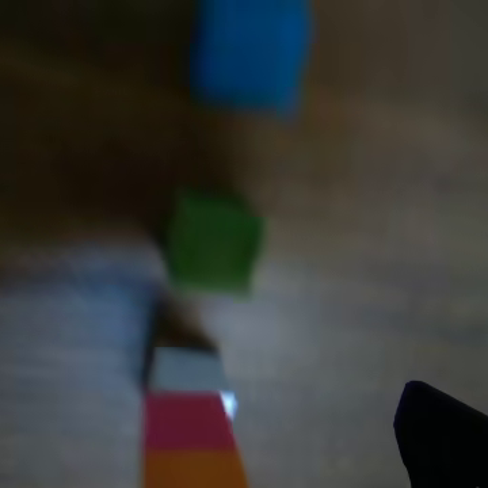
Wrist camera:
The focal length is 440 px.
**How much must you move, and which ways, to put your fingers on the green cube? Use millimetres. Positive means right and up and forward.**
[+7, +22, +45]

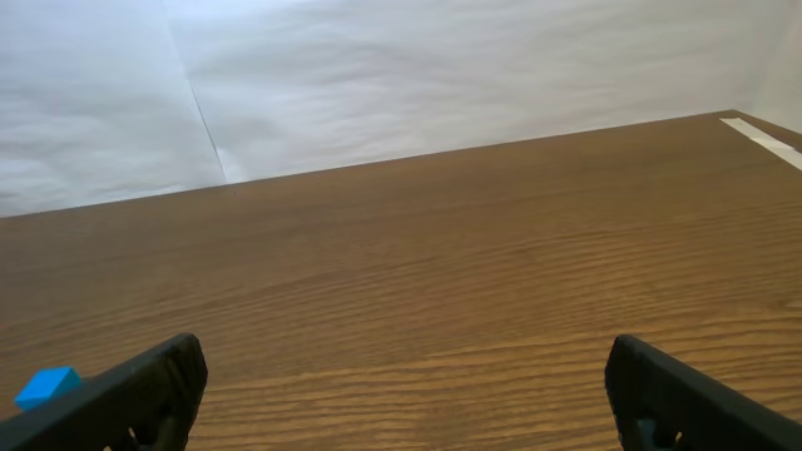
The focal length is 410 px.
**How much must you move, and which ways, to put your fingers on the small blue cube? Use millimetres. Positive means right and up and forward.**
[-261, -170, +136]

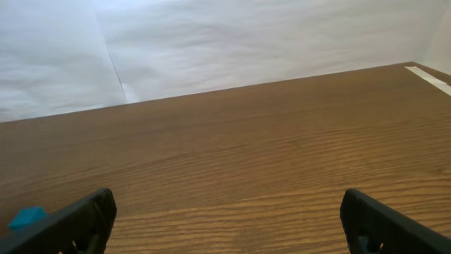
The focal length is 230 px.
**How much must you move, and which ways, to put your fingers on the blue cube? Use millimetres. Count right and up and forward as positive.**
[-261, -171, +137]

